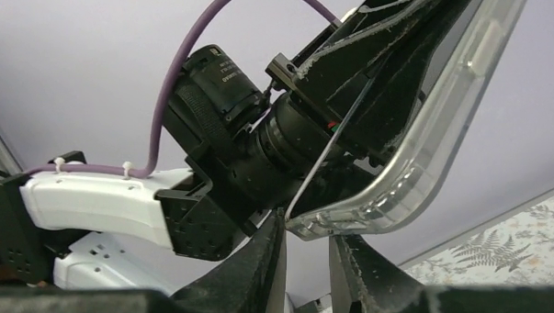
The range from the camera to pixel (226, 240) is 30.2cm.
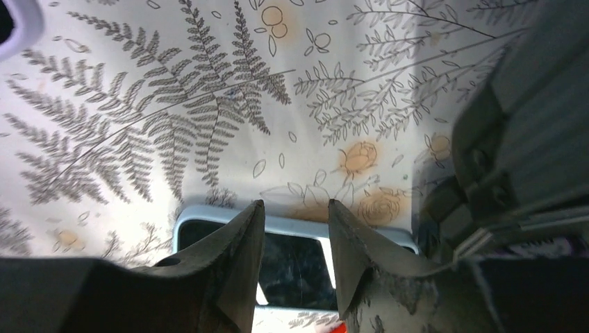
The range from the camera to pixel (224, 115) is 15.0cm.
